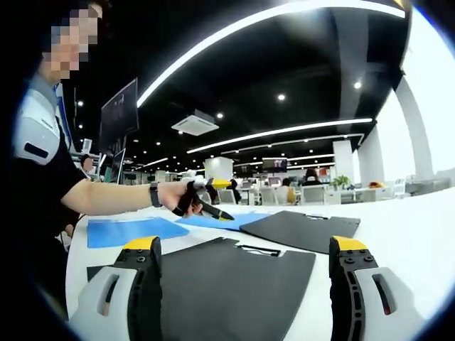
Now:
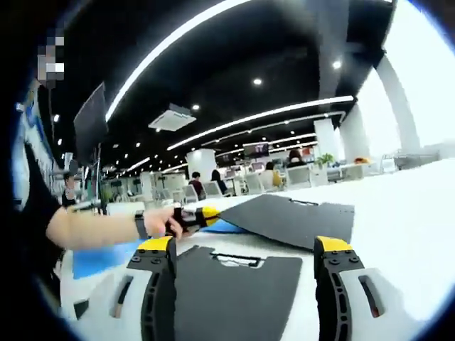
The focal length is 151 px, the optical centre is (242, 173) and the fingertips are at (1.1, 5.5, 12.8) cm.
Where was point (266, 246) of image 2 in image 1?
[284, 245]
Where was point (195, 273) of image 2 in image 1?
[216, 261]
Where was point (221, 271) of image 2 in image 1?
[243, 260]
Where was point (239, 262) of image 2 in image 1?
[263, 252]
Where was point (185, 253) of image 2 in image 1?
[209, 242]
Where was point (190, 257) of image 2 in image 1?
[214, 246]
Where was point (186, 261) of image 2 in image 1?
[209, 249]
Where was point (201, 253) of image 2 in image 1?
[226, 243]
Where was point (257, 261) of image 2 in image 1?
[278, 252]
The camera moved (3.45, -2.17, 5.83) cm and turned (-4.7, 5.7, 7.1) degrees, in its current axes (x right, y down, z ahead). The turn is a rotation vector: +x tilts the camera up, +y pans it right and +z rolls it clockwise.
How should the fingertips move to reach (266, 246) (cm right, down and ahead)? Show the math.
Same point in image 1: (284, 245)
Lens distortion: large, but it has little effect on this depth
Without the rotation = (284, 245) rotated by (4.7, -5.7, -7.1) degrees = (274, 224)
Disparity in y = 224 − 246 = -22 px
Pixels from centre = 224 − 173 = 51 px
Depth = (focal length × move down − pixels from centre × move ahead) / disparity = (151 × (-2.17) − 51 × 5.83) / (-22) = (-327.67 − 297.33) / (-22) = -625 / (-22) = 28.4 cm
Right of the camera ≈ 5.2 cm
Down from the camera ≈ 15.4 cm
From the fingertips = (right, down, depth) − fingertips = (5.2, 15.4, 28.4) − (1.1, 5.5, 12.8) = (4.1, 9.9, 15.6) cm
Between the fingers? no
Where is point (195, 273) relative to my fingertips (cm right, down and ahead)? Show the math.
Same point in image 1: (216, 261)
Lens distortion: too large to triangulate
Depth by eye ≈ 20.2 cm
Right of the camera ≈ -7.7 cm
Down from the camera ≈ 16.7 cm
From the fingertips = (right, down, depth) − fingertips = (-7.7, 16.7, 20.2) − (1.1, 5.5, 12.8) = (-8.8, 11.2, 7.4) cm
Between the fingers? no
